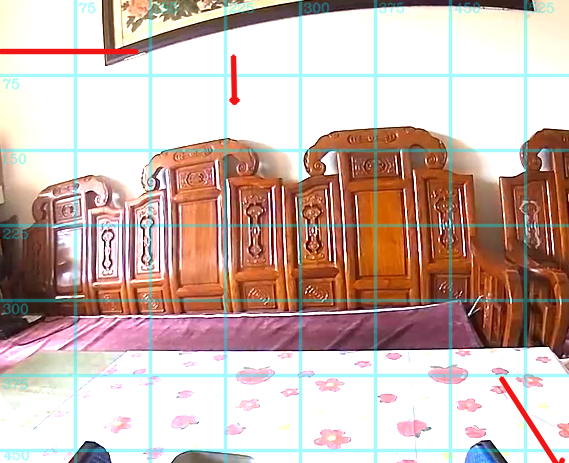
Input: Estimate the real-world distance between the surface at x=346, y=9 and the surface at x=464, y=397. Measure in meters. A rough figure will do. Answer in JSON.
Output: {"estimate_m": 1.4}
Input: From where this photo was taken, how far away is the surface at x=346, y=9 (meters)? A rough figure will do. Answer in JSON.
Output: {"estimate_m": 1.5}
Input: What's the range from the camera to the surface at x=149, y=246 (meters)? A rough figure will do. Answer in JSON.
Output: {"estimate_m": 1.8}
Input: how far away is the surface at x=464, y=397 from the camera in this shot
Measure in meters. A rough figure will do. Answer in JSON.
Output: {"estimate_m": 0.7}
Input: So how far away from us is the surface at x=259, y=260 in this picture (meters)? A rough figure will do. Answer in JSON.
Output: {"estimate_m": 1.6}
